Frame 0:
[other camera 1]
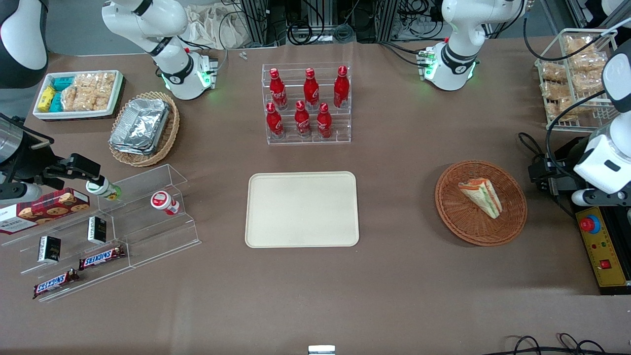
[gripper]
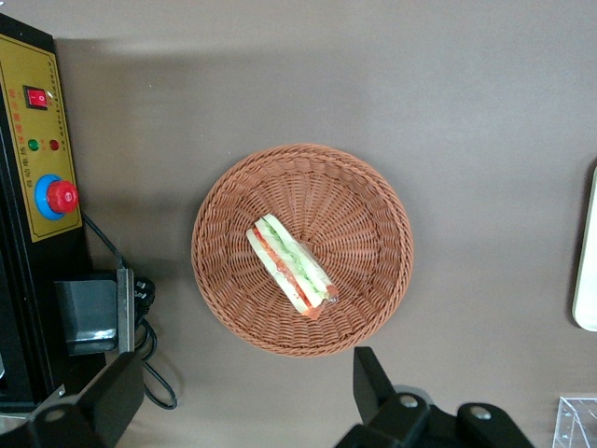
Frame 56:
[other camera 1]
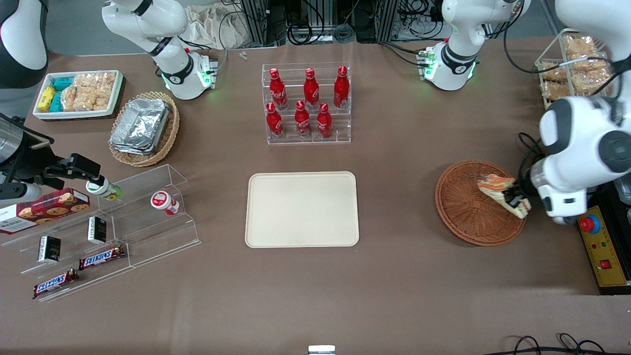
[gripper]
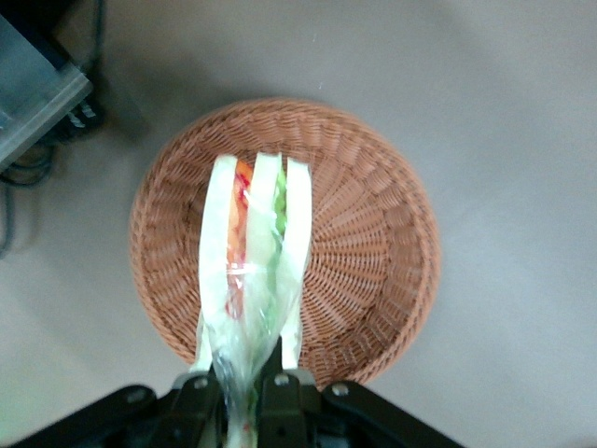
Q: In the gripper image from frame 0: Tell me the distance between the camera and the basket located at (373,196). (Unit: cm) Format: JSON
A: {"result_cm": 47.7}
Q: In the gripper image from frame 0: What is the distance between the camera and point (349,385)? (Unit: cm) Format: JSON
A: {"result_cm": 58.1}
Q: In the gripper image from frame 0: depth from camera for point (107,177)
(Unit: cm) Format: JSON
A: {"result_cm": 52.3}
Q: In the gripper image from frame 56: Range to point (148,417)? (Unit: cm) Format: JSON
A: {"result_cm": 10.4}
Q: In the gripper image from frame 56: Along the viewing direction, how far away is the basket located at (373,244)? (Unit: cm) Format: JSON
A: {"result_cm": 36.3}
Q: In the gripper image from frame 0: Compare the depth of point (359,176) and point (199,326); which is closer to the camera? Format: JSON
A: {"result": "point (359,176)"}
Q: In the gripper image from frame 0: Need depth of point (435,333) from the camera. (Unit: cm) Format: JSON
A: {"result_cm": 55.5}
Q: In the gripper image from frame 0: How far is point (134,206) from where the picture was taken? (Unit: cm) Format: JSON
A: {"result_cm": 53.0}
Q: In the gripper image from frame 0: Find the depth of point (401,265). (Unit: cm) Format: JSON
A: {"result_cm": 47.7}
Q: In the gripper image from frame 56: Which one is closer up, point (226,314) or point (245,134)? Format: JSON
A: {"result": "point (226,314)"}
